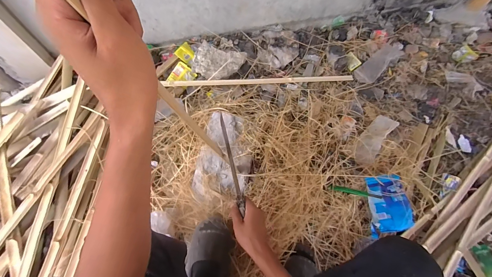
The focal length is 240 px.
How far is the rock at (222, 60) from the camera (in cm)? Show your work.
Opposite edges: (194, 52), (241, 66)
True size ≈ 22.4 cm
Size in pixels = sqrt((241 - 194)^2 + (66 - 52)^2) = 49 px
Depth = focal length * true size / size in pixels = 240 * 22.4 / 49 = 109.7 cm
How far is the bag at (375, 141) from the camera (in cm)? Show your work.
Opposite edges: (389, 117), (357, 163)
True size ≈ 22.8 cm
Size in pixels = sqrt((389 - 357)^2 + (163 - 117)^2) = 56 px
Depth = focal length * true size / size in pixels = 240 * 22.8 / 56 = 97.7 cm
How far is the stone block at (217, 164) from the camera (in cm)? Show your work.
Opposite edges: (222, 112), (204, 196)
True size ≈ 32.6 cm
Size in pixels = sqrt((222 - 204)^2 + (196 - 112)^2) = 86 px
Depth = focal length * true size / size in pixels = 240 * 32.6 / 86 = 91.0 cm
